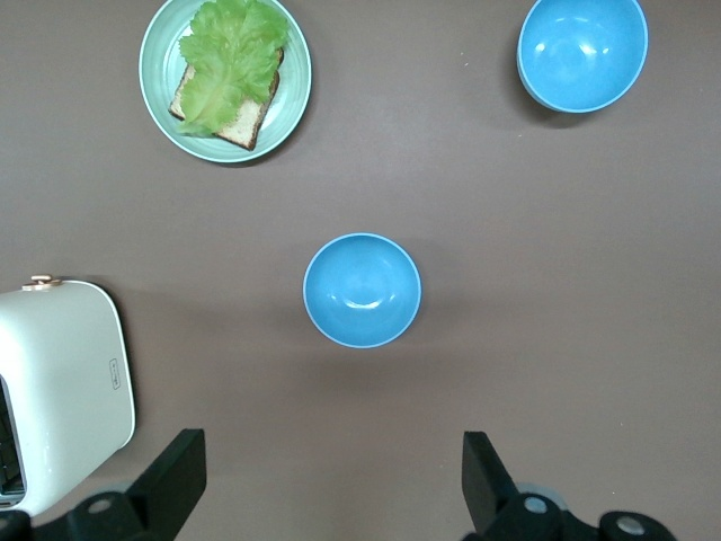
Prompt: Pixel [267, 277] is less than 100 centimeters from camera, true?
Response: Yep.

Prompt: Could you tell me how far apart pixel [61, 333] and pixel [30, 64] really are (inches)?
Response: About 13.3 inches, straight-line.

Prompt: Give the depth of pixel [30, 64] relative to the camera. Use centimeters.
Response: Its depth is about 53.1 centimeters.

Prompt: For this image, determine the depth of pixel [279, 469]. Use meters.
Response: The camera is 0.595 meters from pixel [279, 469].

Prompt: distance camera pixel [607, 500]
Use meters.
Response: Looks like 0.584 meters.

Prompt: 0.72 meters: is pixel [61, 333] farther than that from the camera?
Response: Nope.

